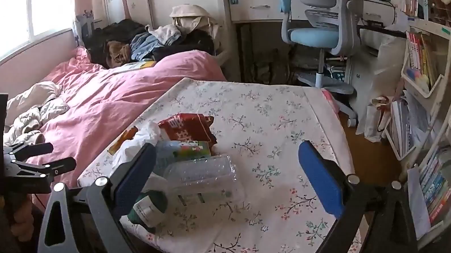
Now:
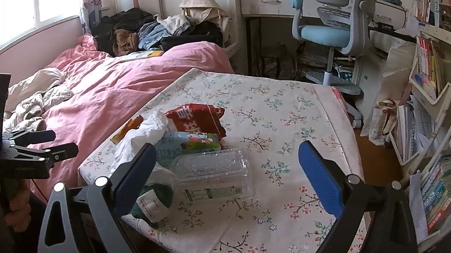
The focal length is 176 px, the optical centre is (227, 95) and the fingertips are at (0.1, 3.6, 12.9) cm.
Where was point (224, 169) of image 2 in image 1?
[214, 174]
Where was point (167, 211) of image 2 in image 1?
[163, 216]
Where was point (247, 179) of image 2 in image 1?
[237, 183]
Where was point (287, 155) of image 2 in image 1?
[277, 159]
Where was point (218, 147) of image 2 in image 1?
[209, 153]
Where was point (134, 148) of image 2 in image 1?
[129, 157]
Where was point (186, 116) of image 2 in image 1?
[177, 125]
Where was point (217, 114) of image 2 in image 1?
[206, 122]
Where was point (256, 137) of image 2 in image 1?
[246, 142]
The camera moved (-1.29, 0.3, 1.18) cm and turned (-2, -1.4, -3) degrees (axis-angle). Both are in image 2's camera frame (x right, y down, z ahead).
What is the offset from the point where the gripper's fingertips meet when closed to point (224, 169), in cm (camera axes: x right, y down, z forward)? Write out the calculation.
In image 1: (214, 174)
Lens distortion: small
Corrected for the turn = (214, 174) rotated by (2, 1.4, 3) degrees = (215, 166)
Disparity in x = 215 − 224 = -9 px, too small to triangulate
Depth by eye ≈ 19.9 cm
Right of the camera ≈ -0.3 cm
Down from the camera ≈ 8.9 cm
From the fingertips = (right, down, depth) − fingertips = (-0.3, 8.9, 19.9) − (0.1, 3.6, 12.9) = (-0.4, 5.3, 7.0) cm
If I closed now, would that point be between the fingertips? no
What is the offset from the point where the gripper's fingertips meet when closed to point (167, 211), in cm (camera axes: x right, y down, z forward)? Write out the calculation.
In image 1: (163, 216)
Lens distortion: too large to triangulate
Depth by eye ≈ 17.0 cm
Right of the camera ≈ -7.2 cm
Down from the camera ≈ 14.1 cm
From the fingertips = (right, down, depth) − fingertips = (-7.2, 14.1, 17.0) − (0.1, 3.6, 12.9) = (-7.3, 10.5, 4.1) cm
If I closed now, would that point be between the fingertips? no
